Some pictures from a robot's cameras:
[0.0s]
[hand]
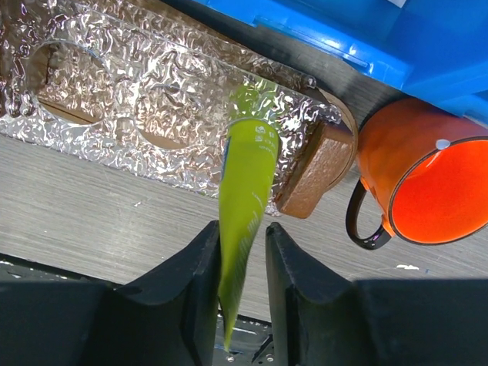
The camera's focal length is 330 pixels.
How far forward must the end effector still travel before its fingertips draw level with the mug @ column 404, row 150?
7.6cm
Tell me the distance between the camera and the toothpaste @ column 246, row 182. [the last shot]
13.2cm
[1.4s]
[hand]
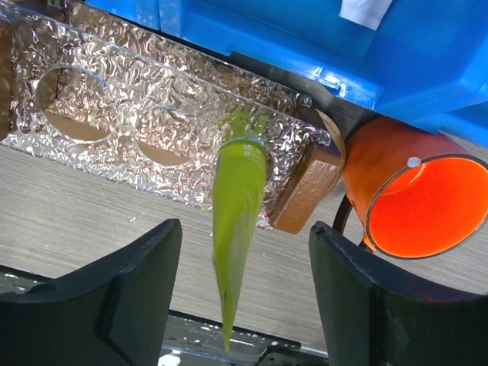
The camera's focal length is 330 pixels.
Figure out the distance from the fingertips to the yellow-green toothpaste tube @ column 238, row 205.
1.3cm
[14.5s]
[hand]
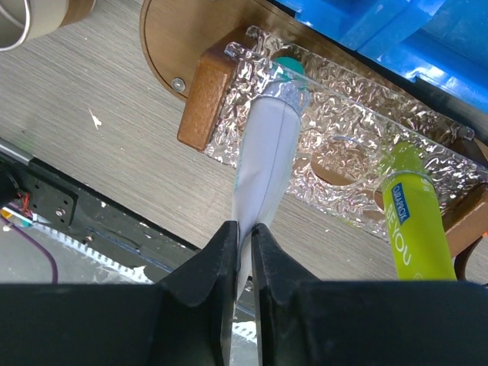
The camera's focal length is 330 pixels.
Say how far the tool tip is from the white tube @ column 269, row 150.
3.7cm
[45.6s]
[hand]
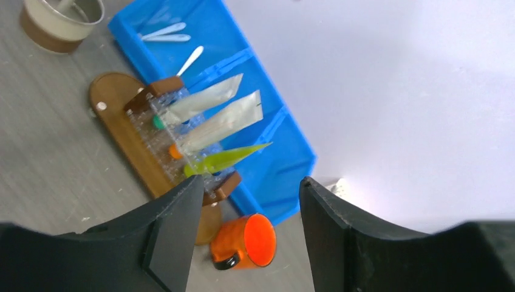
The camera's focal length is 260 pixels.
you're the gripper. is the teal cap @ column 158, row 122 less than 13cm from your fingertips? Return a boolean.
False
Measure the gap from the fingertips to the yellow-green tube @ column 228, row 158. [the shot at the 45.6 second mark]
22.4cm
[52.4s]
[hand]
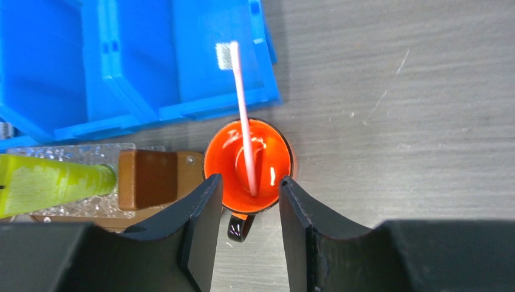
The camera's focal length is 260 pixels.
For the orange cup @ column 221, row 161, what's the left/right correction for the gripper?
Left by 3.0cm
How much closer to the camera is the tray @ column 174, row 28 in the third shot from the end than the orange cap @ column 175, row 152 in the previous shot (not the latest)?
14.5cm
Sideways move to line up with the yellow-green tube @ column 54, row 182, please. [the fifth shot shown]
Left by 15.8cm
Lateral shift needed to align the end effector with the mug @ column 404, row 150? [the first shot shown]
Right by 10.6cm
